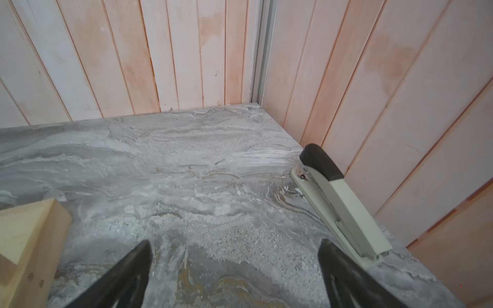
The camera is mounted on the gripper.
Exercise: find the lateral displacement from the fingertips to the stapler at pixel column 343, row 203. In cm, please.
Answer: 12.8cm to the right, more or less.
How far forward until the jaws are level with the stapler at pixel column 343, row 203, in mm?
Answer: I'd say 98mm.
